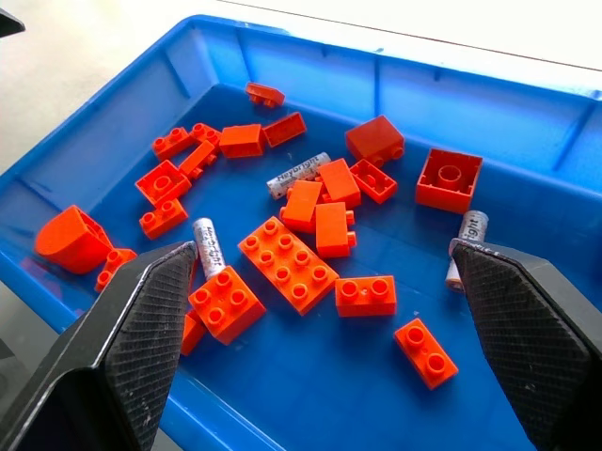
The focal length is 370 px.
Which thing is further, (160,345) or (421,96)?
(421,96)

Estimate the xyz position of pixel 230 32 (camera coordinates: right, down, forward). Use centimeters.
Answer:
(-4.9, -14.4, 27.4)

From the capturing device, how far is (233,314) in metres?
0.194

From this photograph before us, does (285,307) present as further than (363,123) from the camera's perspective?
No

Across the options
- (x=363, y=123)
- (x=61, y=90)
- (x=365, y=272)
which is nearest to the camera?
(x=365, y=272)

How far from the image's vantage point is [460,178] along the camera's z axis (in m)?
0.211

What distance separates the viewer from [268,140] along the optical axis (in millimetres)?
274

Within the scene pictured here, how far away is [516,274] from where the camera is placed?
72 millimetres

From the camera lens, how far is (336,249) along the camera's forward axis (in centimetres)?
21.0

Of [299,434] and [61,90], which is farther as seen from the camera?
[61,90]

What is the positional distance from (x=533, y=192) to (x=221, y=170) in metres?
0.202

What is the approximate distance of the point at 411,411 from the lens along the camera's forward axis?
0.548ft

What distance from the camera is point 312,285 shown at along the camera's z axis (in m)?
0.199

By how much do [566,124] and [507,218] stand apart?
5.6 centimetres

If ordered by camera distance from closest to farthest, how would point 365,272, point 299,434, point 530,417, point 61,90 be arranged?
point 530,417 → point 299,434 → point 365,272 → point 61,90

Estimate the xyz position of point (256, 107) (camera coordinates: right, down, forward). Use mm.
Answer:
(-33, -96, 301)

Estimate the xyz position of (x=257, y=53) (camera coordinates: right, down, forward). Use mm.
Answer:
(-29, -128, 275)

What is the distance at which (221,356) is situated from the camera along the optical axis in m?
0.198

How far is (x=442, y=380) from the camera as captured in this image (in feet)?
0.543

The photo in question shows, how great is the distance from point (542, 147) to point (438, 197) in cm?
6.4

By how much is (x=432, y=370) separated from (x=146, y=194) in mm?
212

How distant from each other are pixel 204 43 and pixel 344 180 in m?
0.175

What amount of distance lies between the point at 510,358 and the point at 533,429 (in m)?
0.013
